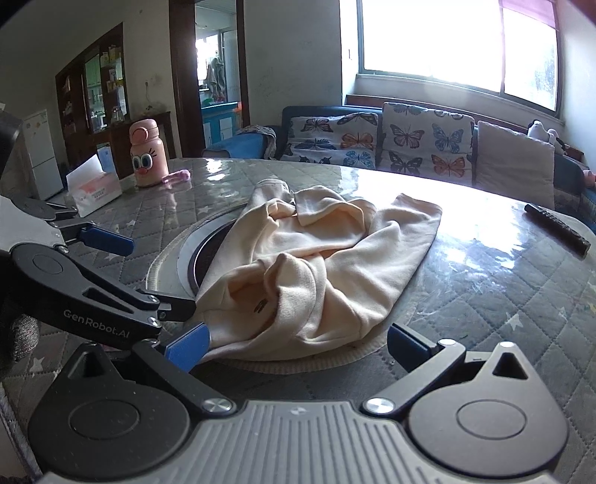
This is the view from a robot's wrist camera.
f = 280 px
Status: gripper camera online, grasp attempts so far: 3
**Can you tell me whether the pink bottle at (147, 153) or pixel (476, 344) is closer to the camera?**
pixel (476, 344)

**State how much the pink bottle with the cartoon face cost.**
Can't tell from the photo.

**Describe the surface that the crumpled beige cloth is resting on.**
A table with a grey quilted cover.

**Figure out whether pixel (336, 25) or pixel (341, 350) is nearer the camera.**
pixel (341, 350)

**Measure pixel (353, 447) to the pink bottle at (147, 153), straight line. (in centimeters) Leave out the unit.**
63.0

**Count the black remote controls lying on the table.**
There is one black remote control on the table.

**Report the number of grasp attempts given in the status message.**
The status message gives 3 grasp attempts so far.

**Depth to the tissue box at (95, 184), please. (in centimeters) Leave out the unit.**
45.0

